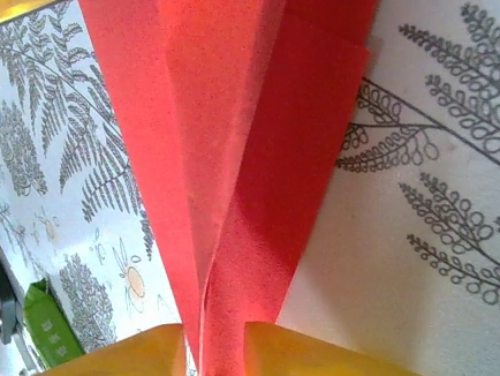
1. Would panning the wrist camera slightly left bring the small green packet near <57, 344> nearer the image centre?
yes
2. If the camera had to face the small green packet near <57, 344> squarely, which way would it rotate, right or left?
left
